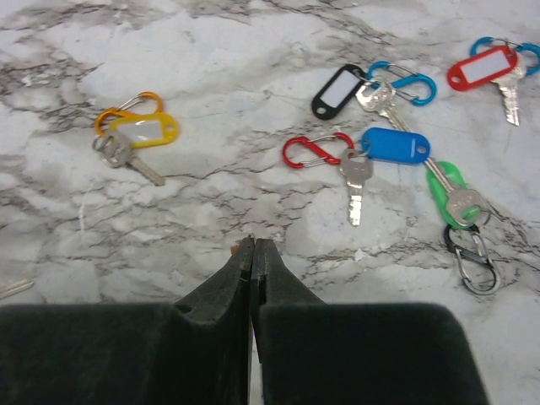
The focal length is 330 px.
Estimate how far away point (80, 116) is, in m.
0.246
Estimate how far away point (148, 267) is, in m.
0.224
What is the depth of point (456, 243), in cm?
22.2
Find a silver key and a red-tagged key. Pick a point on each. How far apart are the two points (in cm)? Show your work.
Silver key: at (357, 172), depth ≈ 23.0 cm
Red-tagged key: at (492, 63), depth ≈ 23.9 cm
Difference in the image plane ≈ 12.9 cm
Depth difference = 23.9 - 23.0 = 0.9 cm
Straight-line distance = sqrt(difference in the image plane^2 + depth difference^2) = sqrt(12.9^2 + 0.9^2) = 12.9 cm
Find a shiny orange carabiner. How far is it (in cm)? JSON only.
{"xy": [121, 111], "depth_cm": 24.0}
